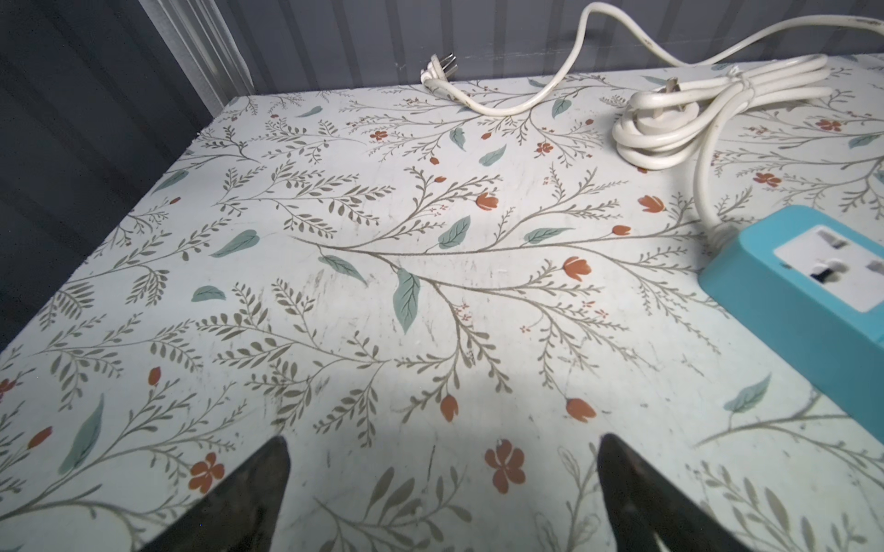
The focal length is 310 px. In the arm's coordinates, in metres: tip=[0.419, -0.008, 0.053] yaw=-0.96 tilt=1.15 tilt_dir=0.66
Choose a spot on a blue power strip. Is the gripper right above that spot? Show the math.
Blue power strip: pixel (796, 278)
Going straight down, the gripper lands at: (450, 478)
Offset right in the picture: about 0.148 m
Offset up in the picture: about 0.058 m
Picture right, in the arm's axes = (cos(yaw), sin(yaw)) = (cos(-0.96), sin(-0.96)) = (0.574, -0.819)
Picture up, in the arm's axes = (-sin(yaw), cos(yaw)) = (0.819, 0.574)
Move = offset right * picture right + offset up * picture up = 0.148 * (0.574, -0.819) + 0.058 * (0.819, 0.574) = (0.132, -0.088) m
New position = tip + move = (0.419, -0.008) + (0.132, -0.088) = (0.551, -0.096) m
Length of the move = sqrt(0.132^2 + (-0.088)^2) = 0.159 m
Lined up (within 0.02 m)? 0.159 >= 0.02, so no
